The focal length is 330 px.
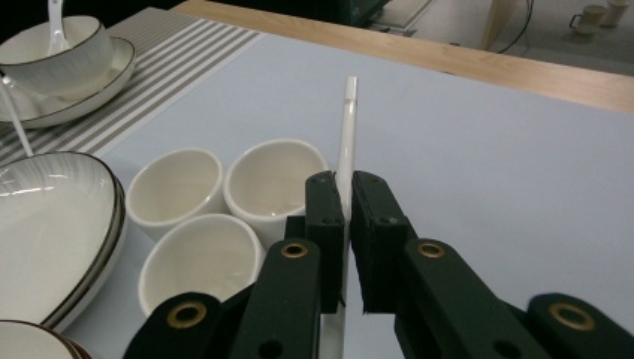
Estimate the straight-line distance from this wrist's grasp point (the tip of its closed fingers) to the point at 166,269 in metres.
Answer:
0.119

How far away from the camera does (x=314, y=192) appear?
0.091 metres

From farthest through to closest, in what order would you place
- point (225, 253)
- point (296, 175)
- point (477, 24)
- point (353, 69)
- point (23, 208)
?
point (477, 24) → point (353, 69) → point (23, 208) → point (296, 175) → point (225, 253)

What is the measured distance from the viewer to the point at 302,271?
0.064 meters

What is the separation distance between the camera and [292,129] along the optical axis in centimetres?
32.1

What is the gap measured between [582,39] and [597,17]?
135mm

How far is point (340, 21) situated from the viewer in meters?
1.491

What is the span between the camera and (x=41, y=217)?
0.273 metres

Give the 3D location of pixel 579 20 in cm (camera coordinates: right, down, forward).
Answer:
(120.3, -72.6, 147.5)

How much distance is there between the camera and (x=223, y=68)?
41.5 centimetres

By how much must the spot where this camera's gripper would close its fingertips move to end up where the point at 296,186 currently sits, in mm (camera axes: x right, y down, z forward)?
(-22, -2, 118)

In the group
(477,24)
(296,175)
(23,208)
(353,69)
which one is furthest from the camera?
(477,24)

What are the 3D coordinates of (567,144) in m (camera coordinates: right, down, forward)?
(0.205, -0.028, 0.262)

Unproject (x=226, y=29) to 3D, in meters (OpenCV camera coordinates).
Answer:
(-0.135, -0.226, 0.489)

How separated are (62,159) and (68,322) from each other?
0.493 feet

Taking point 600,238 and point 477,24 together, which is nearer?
point 600,238

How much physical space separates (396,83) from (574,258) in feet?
0.729

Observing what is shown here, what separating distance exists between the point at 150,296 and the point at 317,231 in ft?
0.410

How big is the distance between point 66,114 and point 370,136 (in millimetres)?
326

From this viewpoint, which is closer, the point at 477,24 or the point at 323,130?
the point at 323,130

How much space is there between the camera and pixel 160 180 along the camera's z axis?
220 millimetres

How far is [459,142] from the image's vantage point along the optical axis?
0.280m

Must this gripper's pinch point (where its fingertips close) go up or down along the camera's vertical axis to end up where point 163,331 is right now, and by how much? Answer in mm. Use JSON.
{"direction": "down", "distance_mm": 18}

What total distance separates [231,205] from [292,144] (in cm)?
5.6

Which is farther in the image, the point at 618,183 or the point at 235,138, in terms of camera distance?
the point at 235,138

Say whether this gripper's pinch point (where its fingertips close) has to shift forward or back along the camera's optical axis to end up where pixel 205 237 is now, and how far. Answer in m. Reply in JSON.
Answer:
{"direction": "forward", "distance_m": 0.073}

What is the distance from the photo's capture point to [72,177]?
0.282 metres
